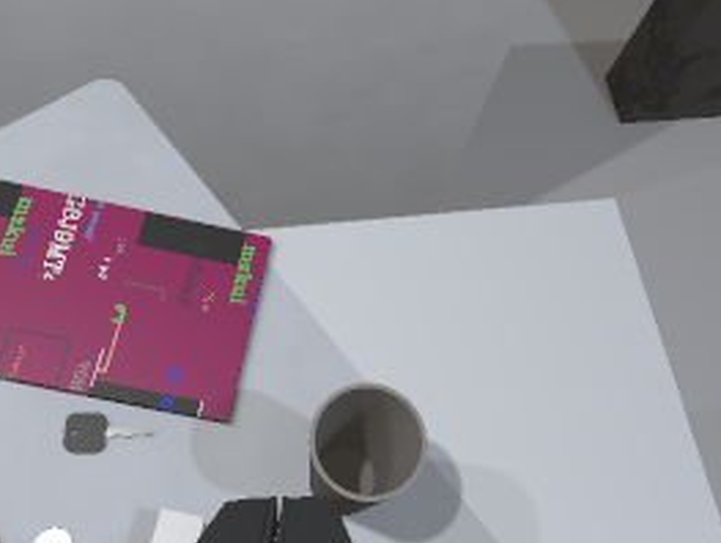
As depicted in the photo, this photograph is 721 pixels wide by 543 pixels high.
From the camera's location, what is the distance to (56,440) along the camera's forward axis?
566 millimetres

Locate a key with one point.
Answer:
(94,431)

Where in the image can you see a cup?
(365,445)

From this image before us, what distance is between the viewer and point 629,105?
160.1cm

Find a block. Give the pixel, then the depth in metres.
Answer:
(176, 536), 0.526 metres

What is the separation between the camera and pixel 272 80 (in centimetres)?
90.5

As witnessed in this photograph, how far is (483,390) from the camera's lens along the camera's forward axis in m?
0.622
